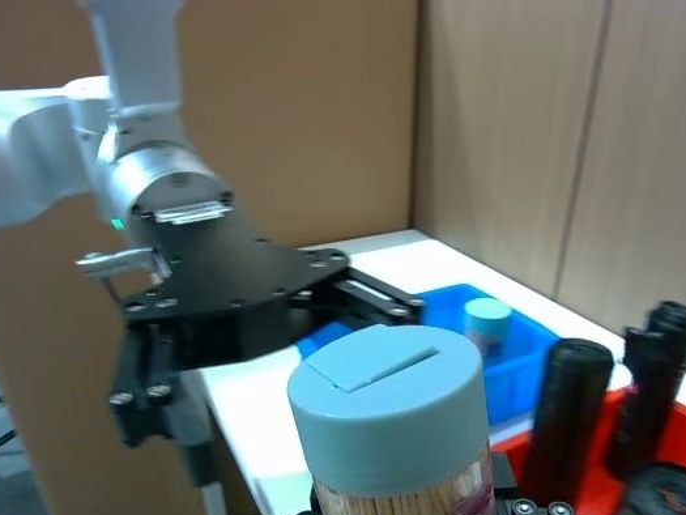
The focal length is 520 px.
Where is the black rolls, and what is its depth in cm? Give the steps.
Pixel: (570, 409)
Edge pixels: (535, 415), (594, 429)
Span in pixels = sqrt((594 - 535)^2 + (429 - 415)^2) = 61 px
True span: about 3.8 cm
Depth = focal length * true span / span in pixels = 520 * 3.8 / 61 = 32.4 cm
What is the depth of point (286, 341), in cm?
20.2
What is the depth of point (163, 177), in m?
0.241
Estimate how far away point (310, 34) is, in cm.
76.8
